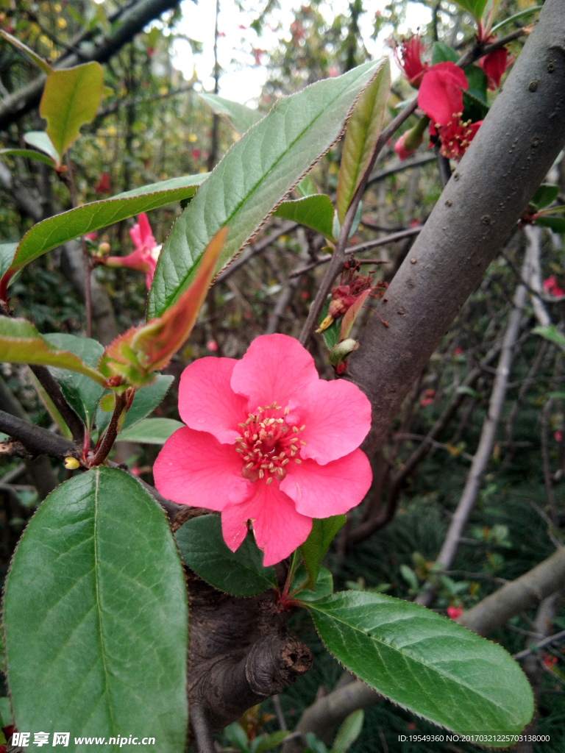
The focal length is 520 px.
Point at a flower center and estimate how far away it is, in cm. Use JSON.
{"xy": [268, 443], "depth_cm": 10.1}
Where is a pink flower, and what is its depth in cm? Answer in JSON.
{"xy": [265, 445], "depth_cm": 10.1}
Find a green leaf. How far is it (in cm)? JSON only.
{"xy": [255, 180], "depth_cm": 8.8}
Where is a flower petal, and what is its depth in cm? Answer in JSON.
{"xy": [199, 470], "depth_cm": 9.5}
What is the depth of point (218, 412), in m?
0.098
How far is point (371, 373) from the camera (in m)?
0.108
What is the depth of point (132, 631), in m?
0.074
